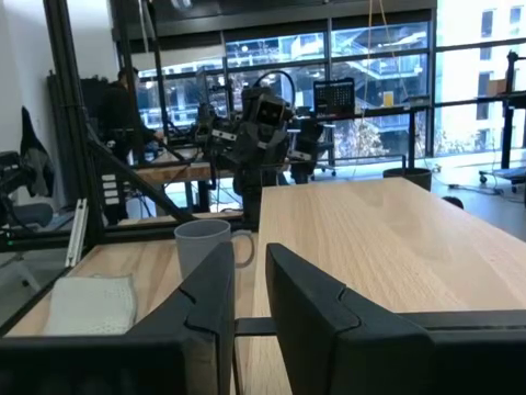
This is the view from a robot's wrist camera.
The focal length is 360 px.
- the mug at pixel x=197, y=239 lateral offset (inches): left by 2
- viewer distance to the mug at pixel x=197, y=239 (inches): 20
